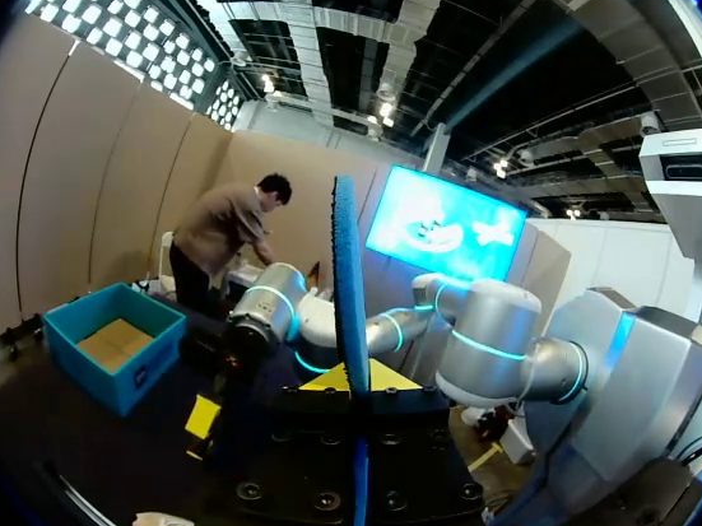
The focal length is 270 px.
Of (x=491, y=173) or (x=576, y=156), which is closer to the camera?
(x=576, y=156)

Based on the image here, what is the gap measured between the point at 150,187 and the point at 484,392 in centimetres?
269.0

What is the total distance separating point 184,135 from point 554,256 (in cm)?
388.5

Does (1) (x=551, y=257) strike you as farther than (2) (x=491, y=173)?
No

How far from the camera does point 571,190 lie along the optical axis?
4.79 m

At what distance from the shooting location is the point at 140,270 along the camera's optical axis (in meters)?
2.09

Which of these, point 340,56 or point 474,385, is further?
point 340,56

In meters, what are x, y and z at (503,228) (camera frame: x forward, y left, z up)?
(1.640, -1.055, 0.235)

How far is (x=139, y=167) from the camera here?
164.4 centimetres

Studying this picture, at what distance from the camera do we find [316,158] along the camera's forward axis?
231.1 centimetres

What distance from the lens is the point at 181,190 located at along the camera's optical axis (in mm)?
2305

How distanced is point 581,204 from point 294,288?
8133 mm

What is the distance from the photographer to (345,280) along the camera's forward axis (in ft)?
0.27

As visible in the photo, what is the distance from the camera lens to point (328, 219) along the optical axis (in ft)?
7.61

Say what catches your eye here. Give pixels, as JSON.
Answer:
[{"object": "insole", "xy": [351, 277]}]

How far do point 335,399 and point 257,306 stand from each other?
13.20 inches

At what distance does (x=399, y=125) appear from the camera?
6.33 m

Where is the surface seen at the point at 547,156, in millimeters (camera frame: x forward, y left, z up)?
(4506, -4375, 2394)
